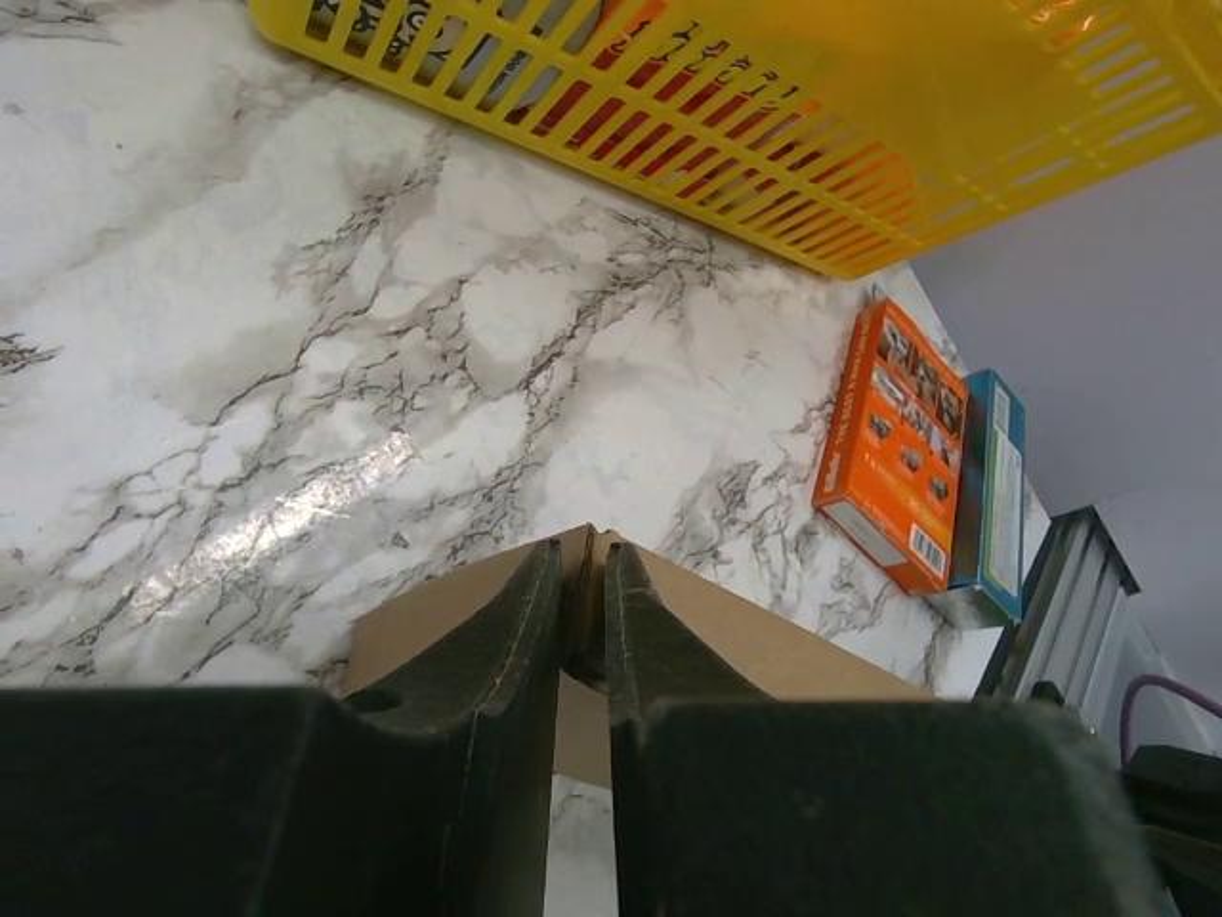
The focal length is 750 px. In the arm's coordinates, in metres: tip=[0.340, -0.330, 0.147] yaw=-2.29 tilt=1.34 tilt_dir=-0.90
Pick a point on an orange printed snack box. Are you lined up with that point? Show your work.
Orange printed snack box: pixel (892, 453)
Spot straight below the gripper: (402, 635)
Error right in the image ≈ 0.292 m
Error up in the image ≈ 0.141 m
Image right, in the arm's axes = (cos(yaw), sin(yaw)) = (cos(-2.29), sin(-2.29)) = (-0.659, -0.752)
Image up, in the arm's axes = (-sin(yaw), cos(yaw)) = (0.752, -0.659)
Move = error right × image right + error up × image up = 0.292 × (-0.659, -0.752) + 0.141 × (0.752, -0.659) = (-0.086, -0.313) m
Goal = tip + move = (0.340, -0.330) + (-0.086, -0.313) = (0.254, -0.643) m
Length of the move = √((-0.086)² + (-0.313)²) = 0.325 m
Lined up (within 0.02 m)? 0.325 ≥ 0.02, so no
